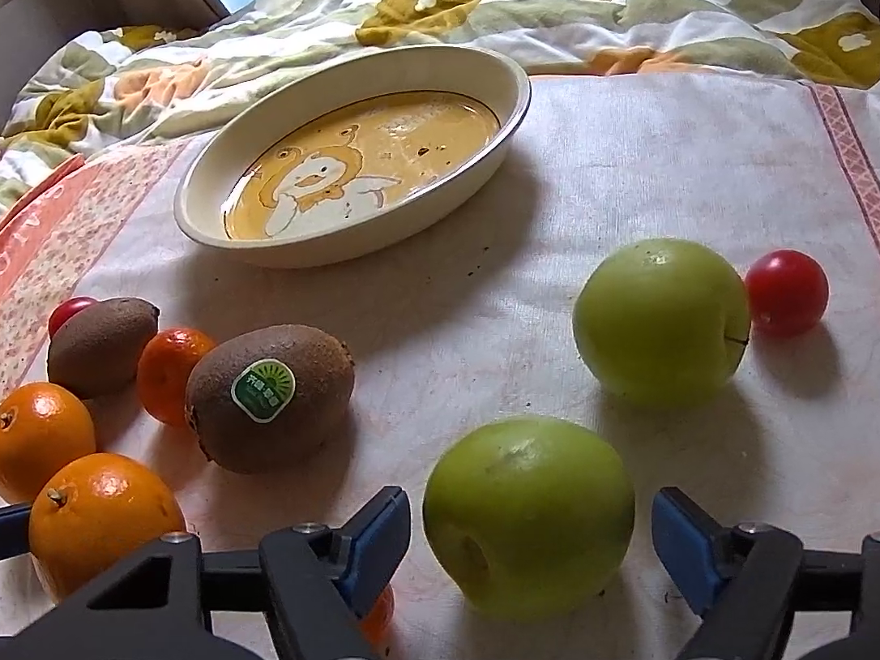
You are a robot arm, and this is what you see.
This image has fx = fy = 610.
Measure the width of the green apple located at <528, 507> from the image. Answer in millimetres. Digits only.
47
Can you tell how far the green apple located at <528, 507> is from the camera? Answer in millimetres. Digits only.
130
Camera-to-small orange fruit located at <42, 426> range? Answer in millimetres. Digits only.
187
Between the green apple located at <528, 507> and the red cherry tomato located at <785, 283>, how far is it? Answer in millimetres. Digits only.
124
